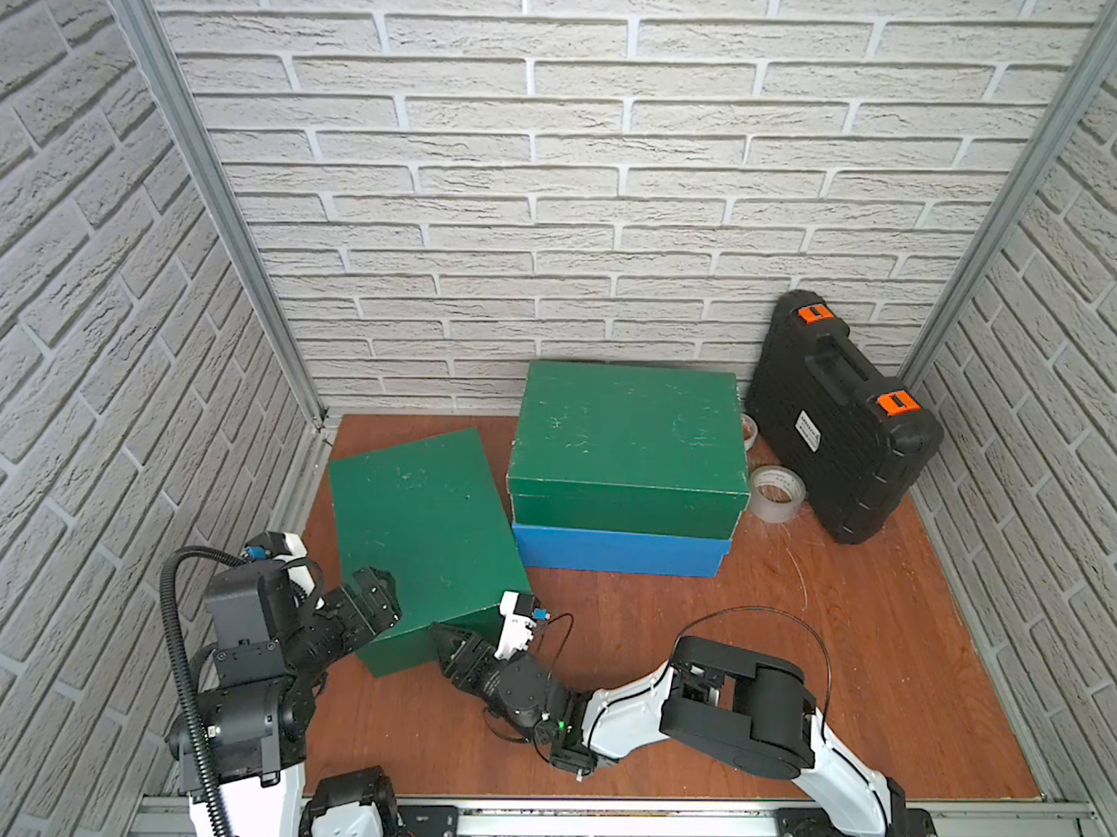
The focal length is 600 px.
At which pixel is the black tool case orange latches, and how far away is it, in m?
(807, 357), 0.993 m
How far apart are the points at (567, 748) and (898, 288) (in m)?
0.94
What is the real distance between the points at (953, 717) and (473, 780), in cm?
68.4
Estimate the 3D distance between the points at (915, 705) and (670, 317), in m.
0.74
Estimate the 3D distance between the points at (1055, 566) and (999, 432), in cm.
22.5
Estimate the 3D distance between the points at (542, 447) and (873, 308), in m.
0.68
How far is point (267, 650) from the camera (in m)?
0.47
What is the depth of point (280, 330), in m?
1.08
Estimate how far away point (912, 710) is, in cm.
86.5
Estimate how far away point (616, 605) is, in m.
0.97
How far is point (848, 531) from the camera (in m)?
0.99
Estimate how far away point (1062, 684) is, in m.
0.83
